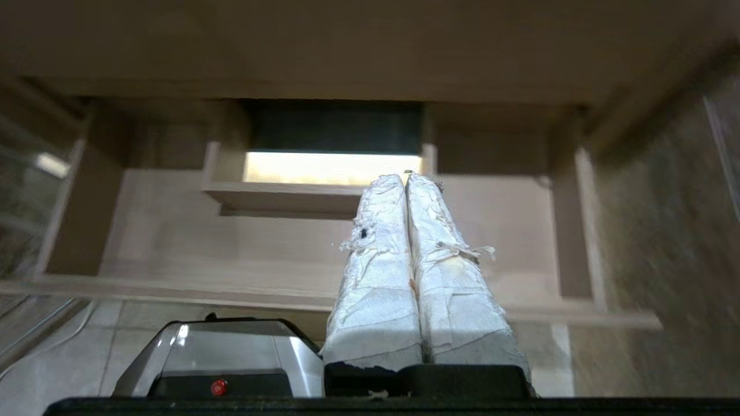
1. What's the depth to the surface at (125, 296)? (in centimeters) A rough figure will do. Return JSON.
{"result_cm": 54}
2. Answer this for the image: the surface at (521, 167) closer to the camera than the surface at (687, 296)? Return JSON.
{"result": false}
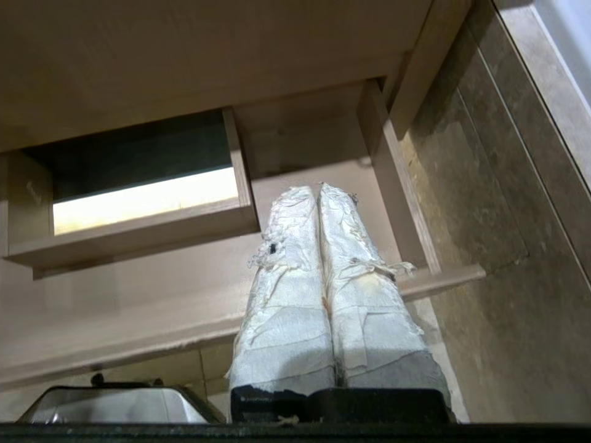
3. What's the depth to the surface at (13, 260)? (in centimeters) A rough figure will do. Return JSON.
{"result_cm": 65}
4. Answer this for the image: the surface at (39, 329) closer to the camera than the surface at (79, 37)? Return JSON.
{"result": false}
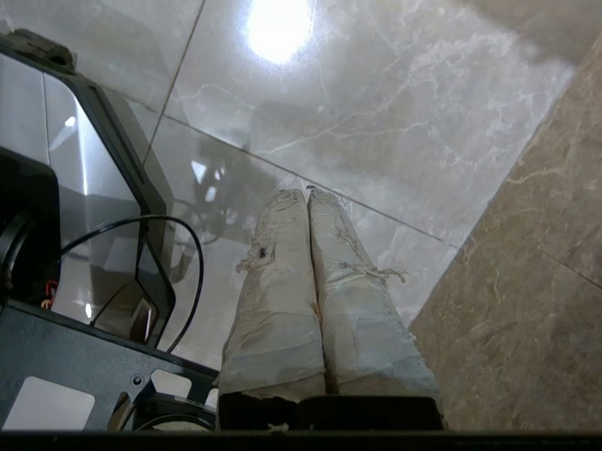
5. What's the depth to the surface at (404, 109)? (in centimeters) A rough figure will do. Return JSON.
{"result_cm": 66}
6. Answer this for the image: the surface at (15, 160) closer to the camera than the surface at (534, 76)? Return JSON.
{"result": true}
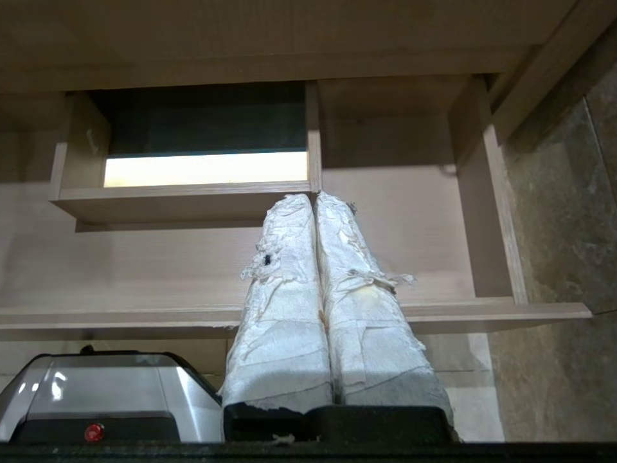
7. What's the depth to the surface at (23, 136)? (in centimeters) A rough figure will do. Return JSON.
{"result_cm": 76}
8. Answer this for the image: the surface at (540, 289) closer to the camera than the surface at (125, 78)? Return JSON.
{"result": false}
